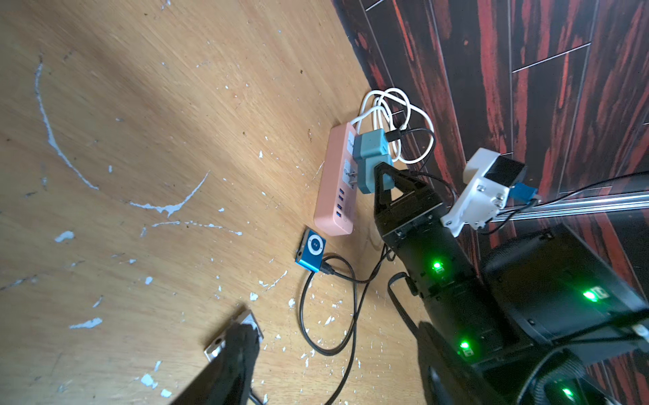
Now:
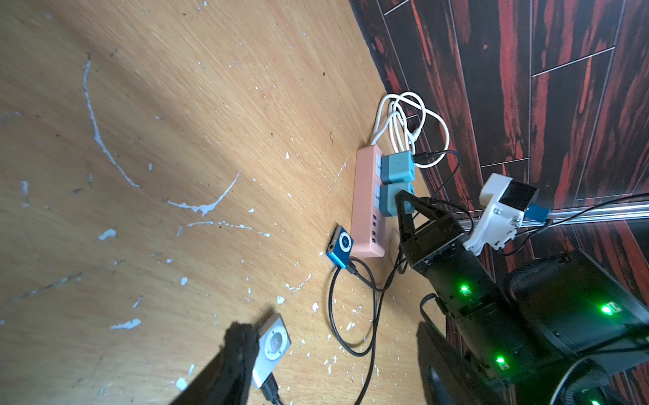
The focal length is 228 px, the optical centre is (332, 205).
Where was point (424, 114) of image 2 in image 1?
[409, 110]
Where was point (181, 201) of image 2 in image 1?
[145, 202]
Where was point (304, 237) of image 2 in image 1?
[279, 234]
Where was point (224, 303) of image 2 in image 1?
[193, 301]
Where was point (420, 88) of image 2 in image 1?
[405, 85]
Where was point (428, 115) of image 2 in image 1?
[413, 111]
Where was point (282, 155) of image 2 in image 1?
[255, 153]
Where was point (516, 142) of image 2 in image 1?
[499, 137]
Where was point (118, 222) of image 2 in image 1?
[76, 224]
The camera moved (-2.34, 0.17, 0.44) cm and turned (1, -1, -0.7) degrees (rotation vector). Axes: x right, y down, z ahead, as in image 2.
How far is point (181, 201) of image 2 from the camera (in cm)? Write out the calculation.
In image 1: (145, 202)
Lens distortion: small
Without the rotation = (145, 202) rotated by (-1, 1, 0.7) degrees = (152, 204)
Disparity in x = 152 - 181 = -29 px
Pixels from centre = 152 - 332 = -180 px
Depth = (focal length · move right - pixels from centre · move ahead) / disparity = (228 · (-2.34) - (-180) · 0.44) / (-29) = (-533.52 - (-79.2)) / (-29) = -454.32 / (-29) = 15.7 cm
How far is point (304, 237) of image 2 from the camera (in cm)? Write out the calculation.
In image 1: (279, 234)
Lens distortion: small
Without the rotation = (279, 234) rotated by (-1, 1, 0.7) degrees = (283, 237)
Disparity in x = 283 - 304 = -21 px
Pixels from centre = 283 - 332 = -49 px
Depth = (focal length · move right - pixels from centre · move ahead) / disparity = (228 · (-2.34) - (-49) · 0.44) / (-21) = (-533.52 - (-21.56)) / (-21) = -511.96 / (-21) = 24.4 cm
